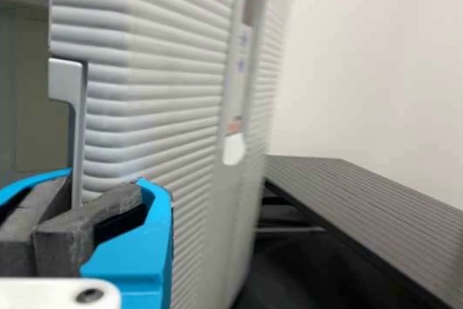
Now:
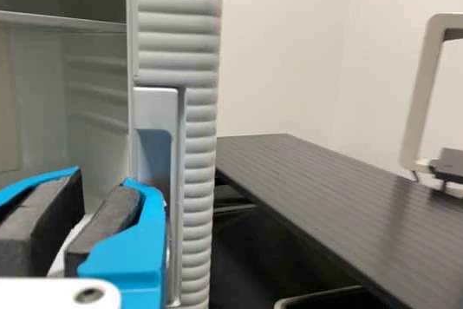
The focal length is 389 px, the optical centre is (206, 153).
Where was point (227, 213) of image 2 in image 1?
[279, 235]
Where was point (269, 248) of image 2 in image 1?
[324, 276]
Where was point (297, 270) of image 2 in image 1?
[357, 303]
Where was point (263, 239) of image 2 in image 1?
[316, 265]
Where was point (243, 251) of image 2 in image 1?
[296, 276]
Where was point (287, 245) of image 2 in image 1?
[343, 275]
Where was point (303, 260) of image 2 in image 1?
[362, 294]
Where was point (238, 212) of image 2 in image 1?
[288, 234]
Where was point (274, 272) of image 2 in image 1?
[332, 302]
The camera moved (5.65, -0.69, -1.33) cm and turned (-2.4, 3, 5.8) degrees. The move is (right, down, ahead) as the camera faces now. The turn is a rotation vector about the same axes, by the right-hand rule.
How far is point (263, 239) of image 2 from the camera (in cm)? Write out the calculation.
Match in image 1: (316, 265)
Lens distortion: small
Corrected for the turn = (316, 265) rotated by (2.4, -3, -5.8) degrees = (303, 236)
Shift in x = 303 - 263 = 40 px
Pixels from centre = 303 - 206 = 97 px
Depth = (focal length * move right - pixels from centre * move ahead) / shift = (389 * 5.65 - 97 * (-1.33)) / 40 = (2197.85 - (-129.01)) / 40 = 2326.86 / 40 = 58.2 cm
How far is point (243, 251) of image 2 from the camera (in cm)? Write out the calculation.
Match in image 1: (296, 276)
Lens distortion: small
Corrected for the turn = (296, 276) rotated by (2.4, -3, -5.8) degrees = (285, 249)
Shift in x = 285 - 243 = 42 px
Pixels from centre = 285 - 206 = 79 px
Depth = (focal length * move right - pixels from centre * move ahead) / shift = (389 * 5.65 - 79 * (-1.33)) / 42 = (2197.85 - (-105.07)) / 42 = 2302.92 / 42 = 54.8 cm
